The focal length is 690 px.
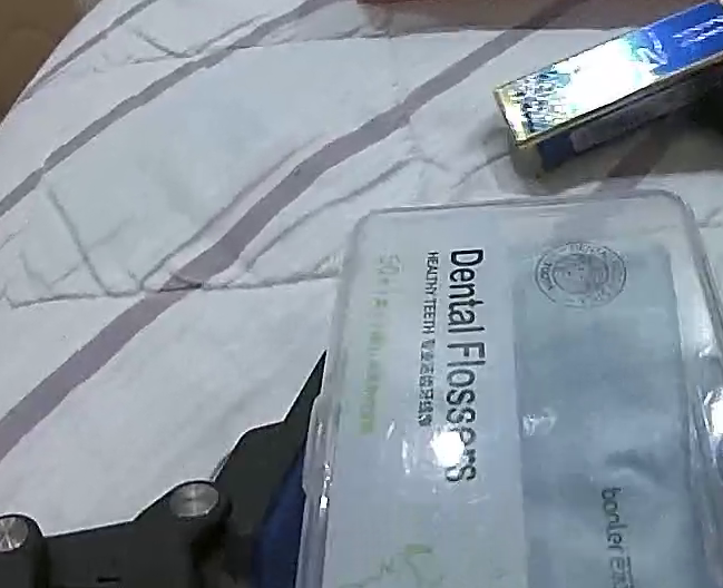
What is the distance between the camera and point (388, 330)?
4.01 inches

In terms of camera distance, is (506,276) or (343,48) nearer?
(506,276)

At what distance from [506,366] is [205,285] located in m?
0.076

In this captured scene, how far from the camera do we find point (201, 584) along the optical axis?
0.074 meters

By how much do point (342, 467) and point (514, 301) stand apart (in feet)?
0.115

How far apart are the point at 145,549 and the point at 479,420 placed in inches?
1.84

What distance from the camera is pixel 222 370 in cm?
13.3

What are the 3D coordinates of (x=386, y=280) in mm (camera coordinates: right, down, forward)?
(4, -2, 107)

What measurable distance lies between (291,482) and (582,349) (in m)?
0.044

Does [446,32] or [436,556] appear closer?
[436,556]

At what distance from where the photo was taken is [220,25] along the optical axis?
0.219m

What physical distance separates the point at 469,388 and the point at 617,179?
80mm

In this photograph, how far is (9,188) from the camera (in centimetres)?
18.1

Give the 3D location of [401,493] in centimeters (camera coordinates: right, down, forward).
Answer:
(0.4, 2.6, 8.6)

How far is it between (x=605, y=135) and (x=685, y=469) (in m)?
0.095

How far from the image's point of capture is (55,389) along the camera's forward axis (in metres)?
0.136

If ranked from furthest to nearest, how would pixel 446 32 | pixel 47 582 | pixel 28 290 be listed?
pixel 446 32 → pixel 28 290 → pixel 47 582

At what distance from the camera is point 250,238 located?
153mm

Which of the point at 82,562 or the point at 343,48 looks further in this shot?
the point at 343,48

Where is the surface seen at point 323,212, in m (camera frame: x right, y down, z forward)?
(-0.009, -0.018, 0.155)

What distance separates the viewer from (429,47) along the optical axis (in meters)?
0.194

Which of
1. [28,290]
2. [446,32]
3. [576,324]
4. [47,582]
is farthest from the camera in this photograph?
[446,32]

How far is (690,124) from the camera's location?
0.156m
